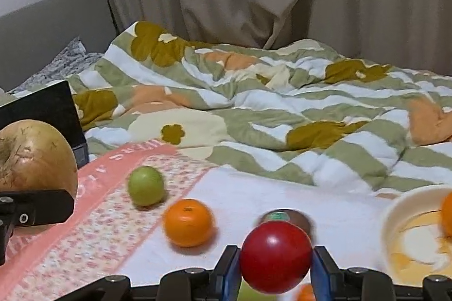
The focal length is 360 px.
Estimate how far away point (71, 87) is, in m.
1.139
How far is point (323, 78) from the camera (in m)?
1.210
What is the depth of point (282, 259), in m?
0.131
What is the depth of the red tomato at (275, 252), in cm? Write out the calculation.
True size ~ 2.9 cm
Edges: (272, 294), (279, 219)
Size in the image = sqrt((279 - 272)**2 + (294 - 219)**2) = 75 px
Depth = focal length * true size / size in the image = 360 * 2.9 / 75 = 13.9 cm
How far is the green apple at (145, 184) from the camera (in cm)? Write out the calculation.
True size ~ 5.7 cm
Edges: (139, 166), (153, 207)
Size in the image = sqrt((153 - 139)**2 + (207 - 166)**2) = 43 px
Depth = focal length * true size / size in the image = 360 * 5.7 / 43 = 47.7 cm
